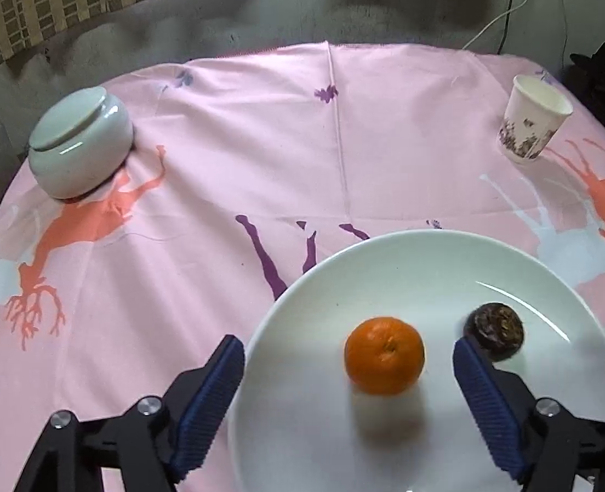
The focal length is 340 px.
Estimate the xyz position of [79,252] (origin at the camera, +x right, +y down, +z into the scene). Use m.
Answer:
(-0.219, 0.005, 0.275)

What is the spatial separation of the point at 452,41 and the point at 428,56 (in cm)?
59.0

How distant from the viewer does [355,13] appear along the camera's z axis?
2.597ft

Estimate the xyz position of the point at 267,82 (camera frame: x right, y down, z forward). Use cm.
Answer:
(-5.2, -21.4, 40.6)

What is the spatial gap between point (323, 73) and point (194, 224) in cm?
27.1

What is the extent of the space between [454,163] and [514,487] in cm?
29.5

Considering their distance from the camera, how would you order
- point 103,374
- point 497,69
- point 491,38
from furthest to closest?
point 491,38
point 497,69
point 103,374

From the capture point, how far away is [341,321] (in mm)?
210

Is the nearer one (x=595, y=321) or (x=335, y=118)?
(x=595, y=321)

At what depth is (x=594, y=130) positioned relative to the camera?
1.081 ft

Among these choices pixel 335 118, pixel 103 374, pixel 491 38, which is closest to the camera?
pixel 103 374

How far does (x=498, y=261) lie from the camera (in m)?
0.213

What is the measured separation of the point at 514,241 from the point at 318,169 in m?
0.193

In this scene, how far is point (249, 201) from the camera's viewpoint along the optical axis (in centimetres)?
28.9

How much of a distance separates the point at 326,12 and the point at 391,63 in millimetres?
544

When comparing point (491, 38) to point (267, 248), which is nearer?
point (267, 248)

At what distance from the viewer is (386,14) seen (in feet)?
2.592

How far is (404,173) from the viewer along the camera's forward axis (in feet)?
1.000

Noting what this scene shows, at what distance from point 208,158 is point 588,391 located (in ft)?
1.279

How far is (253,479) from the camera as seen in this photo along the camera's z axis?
144mm

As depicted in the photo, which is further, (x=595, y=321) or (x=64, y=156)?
(x=64, y=156)

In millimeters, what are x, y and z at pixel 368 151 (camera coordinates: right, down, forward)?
(65, -95, 324)

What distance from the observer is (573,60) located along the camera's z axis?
752mm
